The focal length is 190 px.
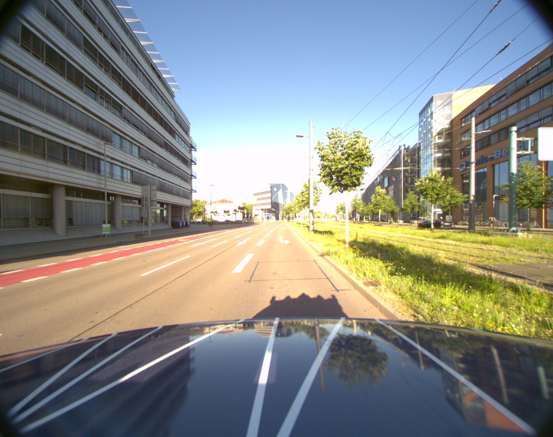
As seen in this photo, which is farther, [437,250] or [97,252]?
[97,252]

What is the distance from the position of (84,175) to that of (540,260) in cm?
2822

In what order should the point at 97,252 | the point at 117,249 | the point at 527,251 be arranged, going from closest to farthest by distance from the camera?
the point at 527,251
the point at 97,252
the point at 117,249

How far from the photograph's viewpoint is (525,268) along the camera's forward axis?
263 inches

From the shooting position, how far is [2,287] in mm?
5521

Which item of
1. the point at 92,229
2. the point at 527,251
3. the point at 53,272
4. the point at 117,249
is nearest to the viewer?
the point at 53,272

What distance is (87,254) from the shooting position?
11251mm

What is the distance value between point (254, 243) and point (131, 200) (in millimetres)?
19685

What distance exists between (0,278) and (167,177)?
2660 centimetres

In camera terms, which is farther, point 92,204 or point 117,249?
point 92,204

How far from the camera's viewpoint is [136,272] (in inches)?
262

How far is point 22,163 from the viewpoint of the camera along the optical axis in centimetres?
1190

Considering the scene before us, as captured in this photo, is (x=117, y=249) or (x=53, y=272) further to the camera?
(x=117, y=249)

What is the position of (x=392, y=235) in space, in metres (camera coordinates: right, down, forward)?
(10.82, 1.38, 18.32)

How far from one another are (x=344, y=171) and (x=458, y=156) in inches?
1984

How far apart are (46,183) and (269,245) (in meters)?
16.0

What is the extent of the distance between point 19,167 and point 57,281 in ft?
38.5

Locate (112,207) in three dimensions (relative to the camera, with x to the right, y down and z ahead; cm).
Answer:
(-1753, -137, 2065)

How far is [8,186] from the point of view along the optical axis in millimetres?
12250

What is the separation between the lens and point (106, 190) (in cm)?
1817

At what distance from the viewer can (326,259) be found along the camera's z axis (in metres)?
7.11

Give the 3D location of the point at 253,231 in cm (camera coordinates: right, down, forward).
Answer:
(-319, 144, 2554)

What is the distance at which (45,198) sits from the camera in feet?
46.4
